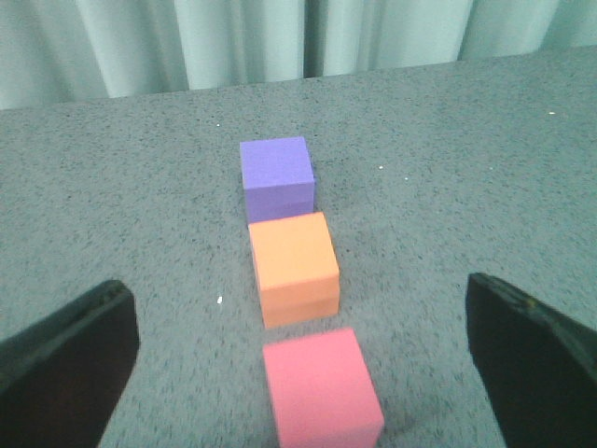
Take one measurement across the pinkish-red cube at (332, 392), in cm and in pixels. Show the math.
Physical size: about 5.9 cm
Edge pixels: (272, 404), (372, 385)
Size in pixels = sqrt((372 - 272)^2 + (404 - 385)^2) = 102 px
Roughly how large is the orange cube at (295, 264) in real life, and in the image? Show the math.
Physical size: about 8.0 cm
Edge pixels: (288, 218), (305, 319)
Size in pixels = sqrt((305 - 288)^2 + (319 - 218)^2) = 102 px
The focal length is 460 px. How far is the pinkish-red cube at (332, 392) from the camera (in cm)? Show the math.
Depth = focal length * physical size / size in pixels = 460 * 5.9 / 102 = 26.6 cm
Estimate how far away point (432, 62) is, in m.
0.617
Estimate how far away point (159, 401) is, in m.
0.322
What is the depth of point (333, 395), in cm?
26.6
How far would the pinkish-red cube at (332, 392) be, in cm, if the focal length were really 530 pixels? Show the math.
Depth = focal length * physical size / size in pixels = 530 * 5.9 / 102 = 30.7 cm
